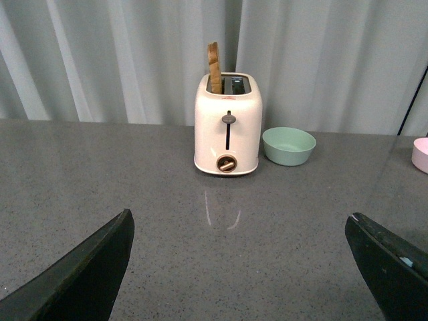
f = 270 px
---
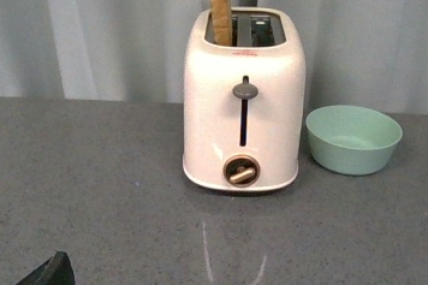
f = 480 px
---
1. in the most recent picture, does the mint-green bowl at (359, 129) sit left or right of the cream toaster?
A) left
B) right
B
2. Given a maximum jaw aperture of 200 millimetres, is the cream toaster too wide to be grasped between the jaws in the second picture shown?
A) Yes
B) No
B
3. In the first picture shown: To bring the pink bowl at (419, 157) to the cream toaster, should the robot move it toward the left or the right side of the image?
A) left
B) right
A
